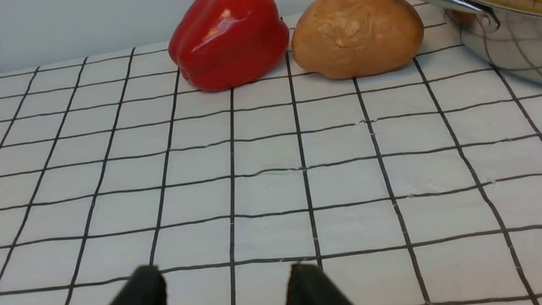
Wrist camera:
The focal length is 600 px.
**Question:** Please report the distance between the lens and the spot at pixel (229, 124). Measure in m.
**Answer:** 0.440 m.

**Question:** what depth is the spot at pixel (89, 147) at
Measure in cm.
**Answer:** 44.0 cm.

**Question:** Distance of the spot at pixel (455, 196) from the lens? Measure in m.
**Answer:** 0.351 m.

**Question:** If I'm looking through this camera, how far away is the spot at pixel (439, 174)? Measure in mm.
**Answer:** 368 mm.

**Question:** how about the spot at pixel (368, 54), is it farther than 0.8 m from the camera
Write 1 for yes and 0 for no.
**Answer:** 0

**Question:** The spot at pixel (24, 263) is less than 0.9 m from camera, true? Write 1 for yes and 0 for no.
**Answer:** 1

